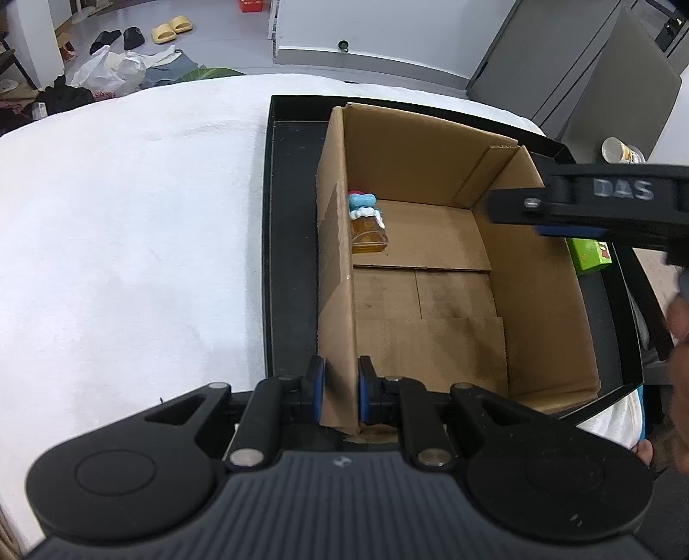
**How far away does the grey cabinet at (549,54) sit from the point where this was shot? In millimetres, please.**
roughly 761 mm

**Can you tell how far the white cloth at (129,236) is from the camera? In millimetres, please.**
roughly 228 mm

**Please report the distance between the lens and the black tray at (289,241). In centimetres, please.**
roughly 25.3 cm

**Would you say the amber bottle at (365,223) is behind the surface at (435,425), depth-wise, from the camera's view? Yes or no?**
yes

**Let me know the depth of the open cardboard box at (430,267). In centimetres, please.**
roughly 24.5 cm

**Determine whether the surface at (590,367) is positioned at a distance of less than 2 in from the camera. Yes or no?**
no

